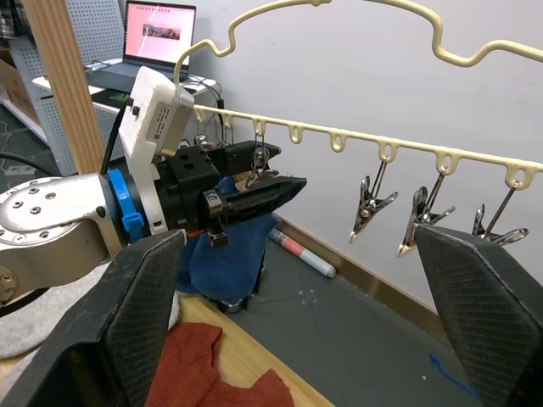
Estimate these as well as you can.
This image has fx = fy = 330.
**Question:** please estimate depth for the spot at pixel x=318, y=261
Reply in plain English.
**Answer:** About 1.293 m from the camera.

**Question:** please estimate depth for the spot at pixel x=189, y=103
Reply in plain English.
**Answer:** About 0.198 m from the camera.

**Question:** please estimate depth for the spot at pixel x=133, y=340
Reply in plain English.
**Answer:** About 0.068 m from the camera.

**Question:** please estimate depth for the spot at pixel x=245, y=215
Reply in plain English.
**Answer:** About 0.241 m from the camera.

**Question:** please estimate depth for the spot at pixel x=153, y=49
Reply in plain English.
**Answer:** About 1.271 m from the camera.

